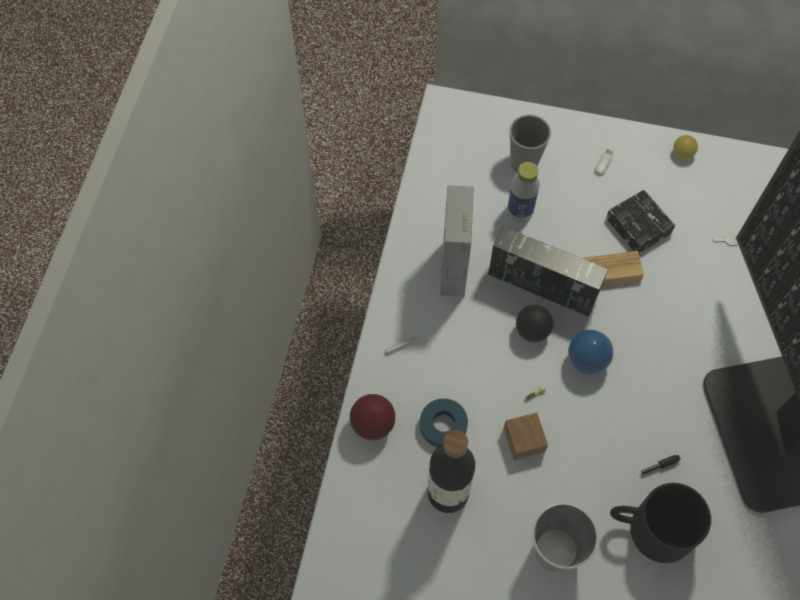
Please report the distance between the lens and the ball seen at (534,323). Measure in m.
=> 1.52 m
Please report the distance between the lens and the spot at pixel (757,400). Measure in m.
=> 1.52 m
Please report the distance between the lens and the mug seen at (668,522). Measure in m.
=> 1.44 m
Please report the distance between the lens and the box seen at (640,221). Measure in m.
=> 1.63 m
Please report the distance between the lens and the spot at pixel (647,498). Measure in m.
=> 1.38 m
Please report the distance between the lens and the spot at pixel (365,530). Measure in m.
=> 1.44 m
